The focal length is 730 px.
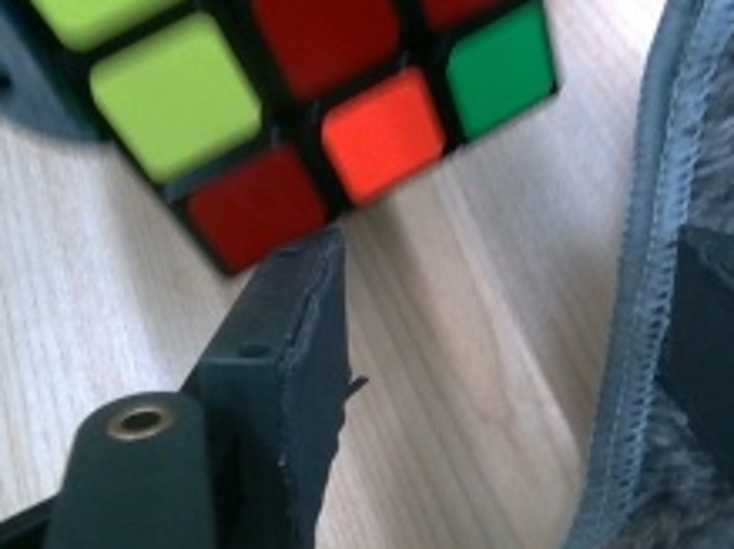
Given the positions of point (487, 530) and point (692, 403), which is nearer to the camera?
point (692, 403)

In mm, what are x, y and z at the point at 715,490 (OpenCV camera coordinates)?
(46, 28, 93)

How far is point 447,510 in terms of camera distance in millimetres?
125

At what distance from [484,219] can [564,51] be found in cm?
5.0

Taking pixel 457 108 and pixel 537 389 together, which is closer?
pixel 457 108

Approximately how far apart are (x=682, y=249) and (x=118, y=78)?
0.070 meters

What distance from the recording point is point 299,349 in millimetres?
74

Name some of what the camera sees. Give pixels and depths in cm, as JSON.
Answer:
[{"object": "cube", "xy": [293, 15], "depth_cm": 8.7}]

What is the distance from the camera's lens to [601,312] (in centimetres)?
13.8

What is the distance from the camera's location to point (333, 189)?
4.08 inches

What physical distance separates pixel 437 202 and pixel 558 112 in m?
0.036

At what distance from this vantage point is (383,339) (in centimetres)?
14.0

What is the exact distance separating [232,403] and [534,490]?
7.4 cm

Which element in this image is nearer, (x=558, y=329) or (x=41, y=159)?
(x=558, y=329)

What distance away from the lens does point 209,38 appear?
3.37 inches

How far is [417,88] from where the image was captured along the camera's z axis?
97 mm

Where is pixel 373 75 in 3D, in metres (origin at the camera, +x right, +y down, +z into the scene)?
(0.001, -0.026, 0.094)

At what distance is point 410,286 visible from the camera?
0.144 metres
